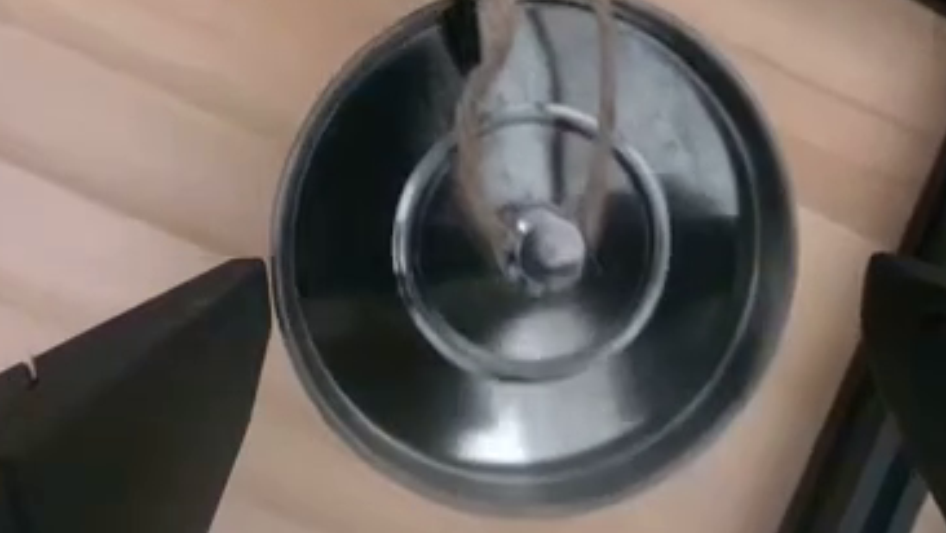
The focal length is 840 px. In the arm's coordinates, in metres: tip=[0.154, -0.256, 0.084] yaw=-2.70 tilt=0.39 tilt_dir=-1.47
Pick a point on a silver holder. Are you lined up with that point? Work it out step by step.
Silver holder: at (536, 252)
Where the gripper would land: (558, 280)
Error right in the picture ≈ -0.003 m
Error up in the picture ≈ 0.004 m
Picture right, in the arm's axes = (cos(yaw), sin(yaw)) = (cos(-2.70), sin(-2.70)) = (-0.904, -0.427)
Picture up, in the arm's axes = (-sin(yaw), cos(yaw)) = (0.427, -0.904)
Move = error right × picture right + error up × picture up = -0.003 × (-0.904, -0.427) + 0.004 × (0.427, -0.904) = (0.004, -0.002) m
Target = tip + move = (0.154, -0.256) + (0.004, -0.002) = (0.158, -0.258) m
Length of the move = √(0.004² + (-0.002)²) = 0.004 m
Lined up (within 0.02 m)? 0.004 < 0.02, so yes
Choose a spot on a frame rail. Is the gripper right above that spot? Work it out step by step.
Frame rail: at (939, 234)
Where the gripper would land: (558, 280)
Error right in the picture ≈ 0.120 m
Error up in the picture ≈ -0.004 m
Picture right, in the arm's axes = (cos(yaw), sin(yaw)) = (cos(-2.70), sin(-2.70)) = (-0.904, -0.427)
Picture up, in the arm's axes = (-sin(yaw), cos(yaw)) = (0.427, -0.904)
Move = error right × picture right + error up × picture up = 0.120 × (-0.904, -0.427) + (-0.004) × (0.427, -0.904) = (-0.110, -0.048) m
Target = tip + move = (0.154, -0.256) + (-0.110, -0.048) = (0.044, -0.304) m
Length of the move = √((-0.110)² + (-0.048)²) = 0.120 m
Lined up (within 0.02 m)? 0.120 ≥ 0.02, so no
